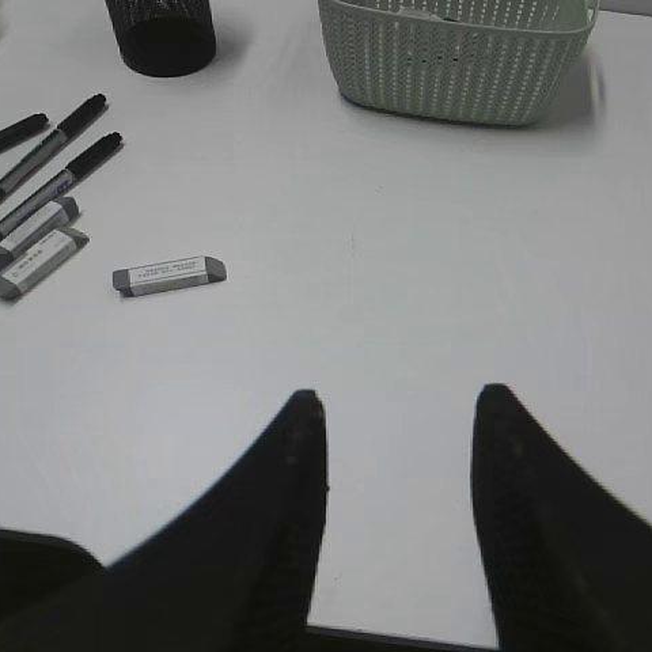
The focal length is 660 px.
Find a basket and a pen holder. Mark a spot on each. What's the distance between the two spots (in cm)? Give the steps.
Basket: at (455, 53), depth ≈ 44.9 cm
Pen holder: at (162, 33), depth ≈ 49.3 cm
Gap across the image ≈ 21.5 cm
Depth gap = 49.3 − 44.9 = 4.4 cm
Total distance = √(gap across the image² + depth gap²) = √(21.5² + 4.4²) = 21.9 cm
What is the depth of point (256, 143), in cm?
47.4
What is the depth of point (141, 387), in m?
0.351
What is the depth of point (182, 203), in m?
0.432
